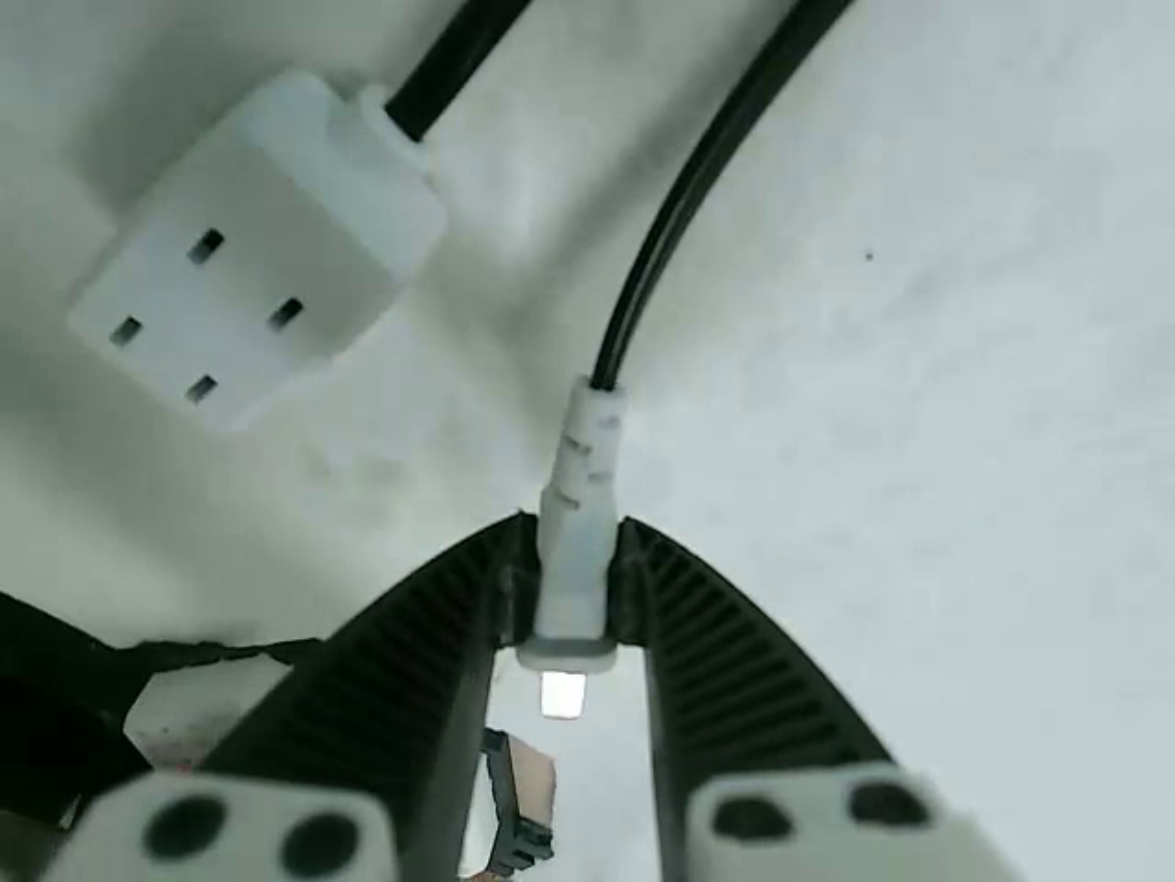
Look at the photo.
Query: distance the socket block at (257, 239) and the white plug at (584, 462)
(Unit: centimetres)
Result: 5.0 cm
